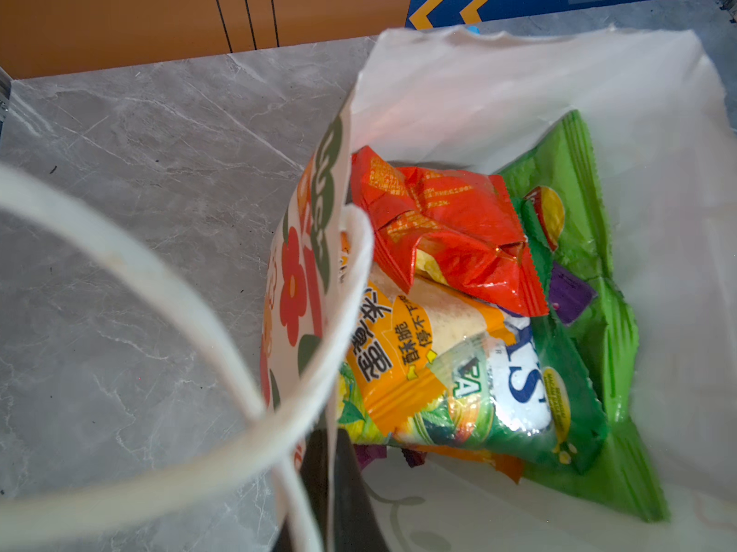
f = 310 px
Distance, pixel (x=563, y=40) to pixel (x=120, y=451), in centimeters? Approx. 43.3cm
Depth check: which is nearer the camera, pixel (x=188, y=32) or pixel (x=563, y=40)? Pixel (x=563, y=40)
From where this photo was taken, how far away is pixel (x=80, y=460), in centimeters? Approx. 27.2cm
